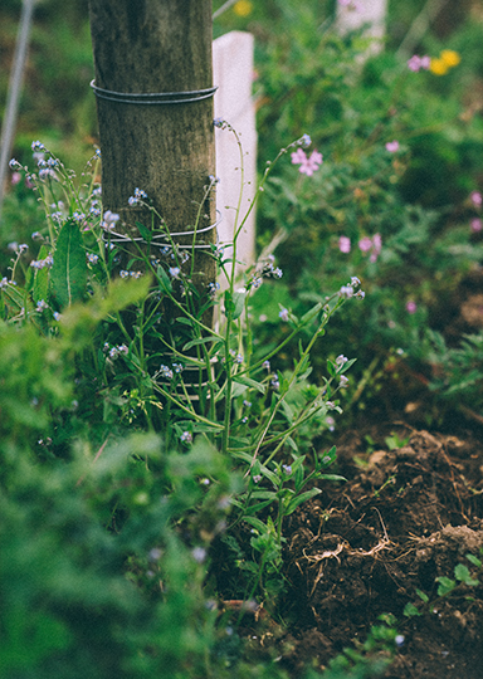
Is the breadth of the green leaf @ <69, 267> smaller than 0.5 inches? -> nope
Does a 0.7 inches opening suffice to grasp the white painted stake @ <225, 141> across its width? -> nope
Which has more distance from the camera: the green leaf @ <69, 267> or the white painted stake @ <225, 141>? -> the white painted stake
